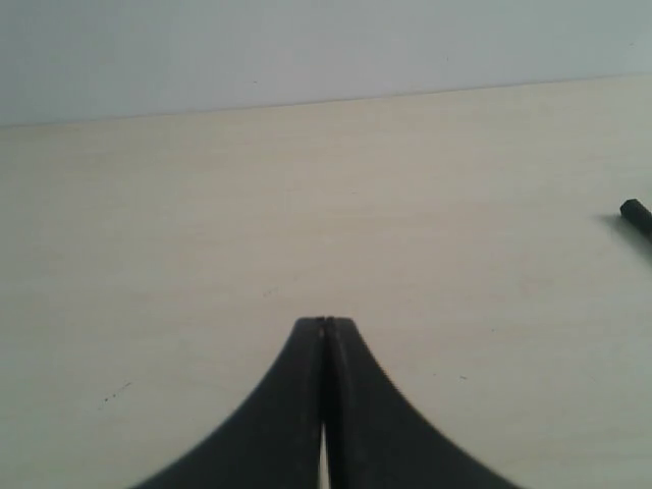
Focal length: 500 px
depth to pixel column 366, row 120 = 61.5 cm
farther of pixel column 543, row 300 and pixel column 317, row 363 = Pixel column 543, row 300
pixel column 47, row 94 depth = 63.2 cm
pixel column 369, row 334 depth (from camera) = 34.0 cm
